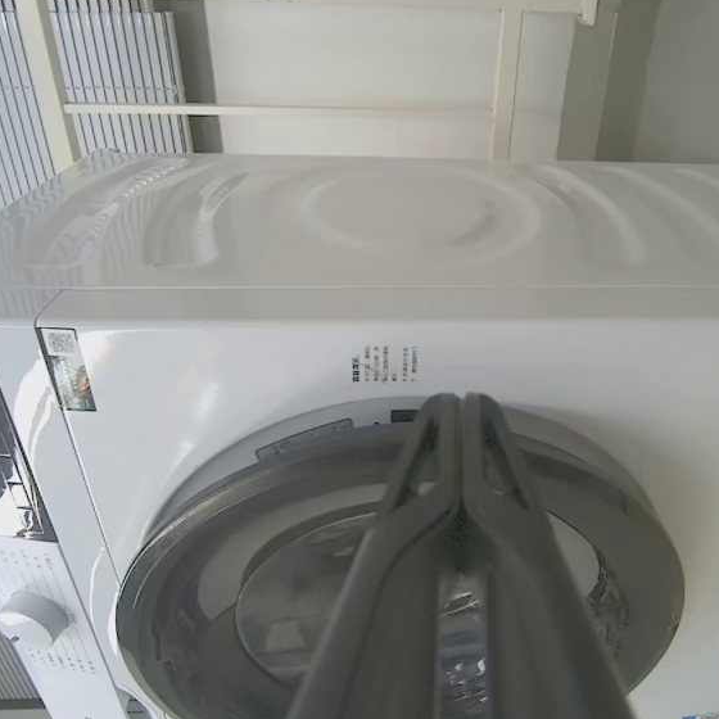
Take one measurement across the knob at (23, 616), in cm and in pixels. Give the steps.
Real size ≈ 5.0 cm
Endpoints: (3, 606), (59, 634)
Apparent size = √((59 - 3)² + (634 - 606)²) = 63 px
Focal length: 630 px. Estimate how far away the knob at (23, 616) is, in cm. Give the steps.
Depth = focal length × real size / apparent size = 630 × 5.0 / 63 = 50.0 cm
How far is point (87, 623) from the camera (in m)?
0.526
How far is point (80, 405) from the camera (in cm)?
41.5
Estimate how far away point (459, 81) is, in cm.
112.9
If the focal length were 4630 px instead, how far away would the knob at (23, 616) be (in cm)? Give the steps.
Depth = focal length × real size / apparent size = 4630 × 5.0 / 63 = 367.5 cm
